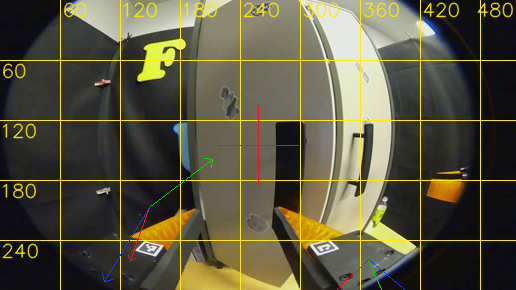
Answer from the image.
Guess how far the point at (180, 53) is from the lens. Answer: Approximately 70.5 centimeters
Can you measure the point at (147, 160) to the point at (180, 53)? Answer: Approximately 75.5 centimeters
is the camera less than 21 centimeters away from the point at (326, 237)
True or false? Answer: True
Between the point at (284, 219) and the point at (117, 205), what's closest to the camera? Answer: The point at (284, 219)
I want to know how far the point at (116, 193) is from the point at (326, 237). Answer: Approximately 104.5 centimeters
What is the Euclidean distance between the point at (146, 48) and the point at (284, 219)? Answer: Approximately 117.9 centimeters
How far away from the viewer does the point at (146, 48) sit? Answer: Approximately 63.0 centimeters
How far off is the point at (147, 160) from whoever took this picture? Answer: Approximately 72.1 centimeters
